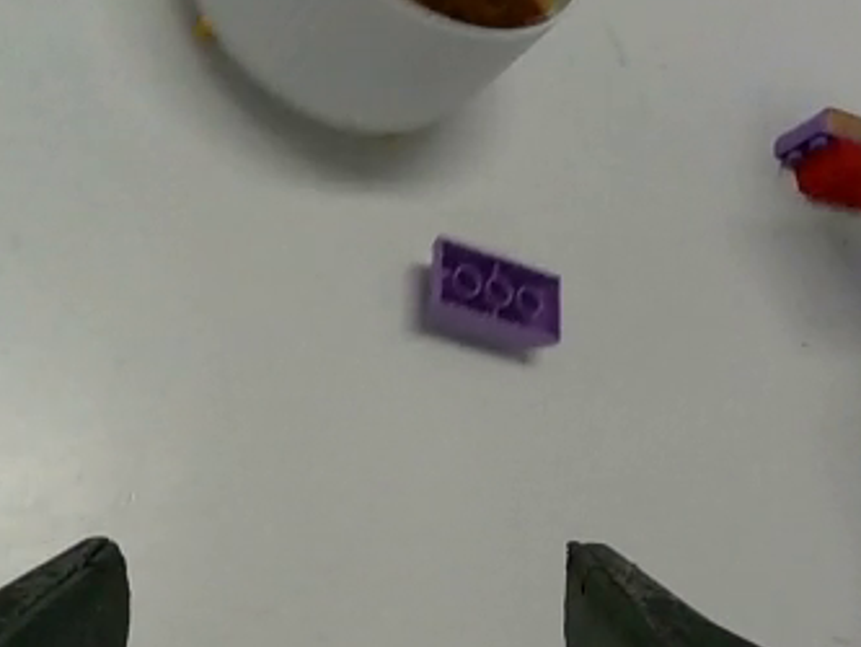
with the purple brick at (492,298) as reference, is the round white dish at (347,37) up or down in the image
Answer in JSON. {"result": "up"}
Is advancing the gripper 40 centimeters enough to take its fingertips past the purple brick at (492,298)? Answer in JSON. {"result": true}
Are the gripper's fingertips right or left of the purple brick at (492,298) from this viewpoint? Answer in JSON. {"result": "left"}
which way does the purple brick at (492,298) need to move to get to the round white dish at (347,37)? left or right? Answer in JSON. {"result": "left"}
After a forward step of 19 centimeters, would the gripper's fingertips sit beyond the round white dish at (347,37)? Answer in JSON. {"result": false}
